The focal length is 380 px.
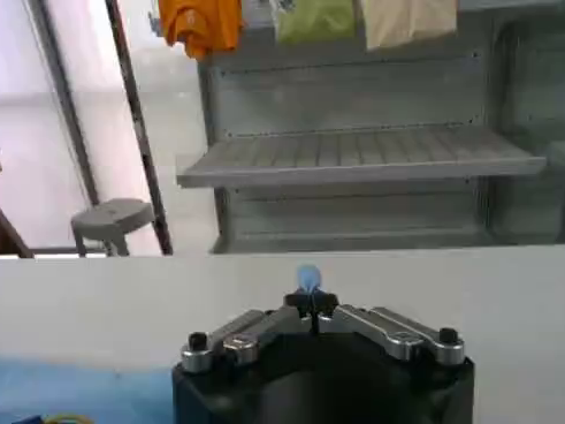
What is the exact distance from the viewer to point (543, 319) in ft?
0.952

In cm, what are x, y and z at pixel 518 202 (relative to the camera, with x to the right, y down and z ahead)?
(72.8, -3.0, 113.3)

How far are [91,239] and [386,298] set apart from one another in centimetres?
133.8

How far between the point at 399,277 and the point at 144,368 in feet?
0.785

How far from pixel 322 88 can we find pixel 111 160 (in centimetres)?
100.3

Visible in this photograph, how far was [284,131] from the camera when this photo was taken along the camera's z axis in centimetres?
129.3

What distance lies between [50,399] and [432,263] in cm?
34.7

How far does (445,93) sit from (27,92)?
5.424 ft

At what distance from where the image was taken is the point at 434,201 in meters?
1.254

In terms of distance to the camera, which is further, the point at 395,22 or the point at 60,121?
the point at 60,121

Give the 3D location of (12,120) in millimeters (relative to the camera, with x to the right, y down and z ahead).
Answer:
(-1173, -396, 1710)

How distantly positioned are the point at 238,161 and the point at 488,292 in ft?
2.662

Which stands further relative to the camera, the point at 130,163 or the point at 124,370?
the point at 130,163

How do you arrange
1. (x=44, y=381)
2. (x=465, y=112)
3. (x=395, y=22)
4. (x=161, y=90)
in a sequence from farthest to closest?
1. (x=161, y=90)
2. (x=465, y=112)
3. (x=395, y=22)
4. (x=44, y=381)

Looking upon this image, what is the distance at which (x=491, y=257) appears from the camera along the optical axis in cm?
38.1

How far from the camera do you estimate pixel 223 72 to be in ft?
4.087

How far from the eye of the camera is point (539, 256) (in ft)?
1.220

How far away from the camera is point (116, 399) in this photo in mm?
268

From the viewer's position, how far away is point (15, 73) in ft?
5.325

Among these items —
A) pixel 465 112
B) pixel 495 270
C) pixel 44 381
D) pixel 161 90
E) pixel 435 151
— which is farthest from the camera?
pixel 161 90

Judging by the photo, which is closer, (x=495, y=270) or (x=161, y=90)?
(x=495, y=270)

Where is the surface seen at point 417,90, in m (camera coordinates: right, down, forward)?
(0.421, -0.377, 1.171)

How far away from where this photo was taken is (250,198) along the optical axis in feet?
4.482
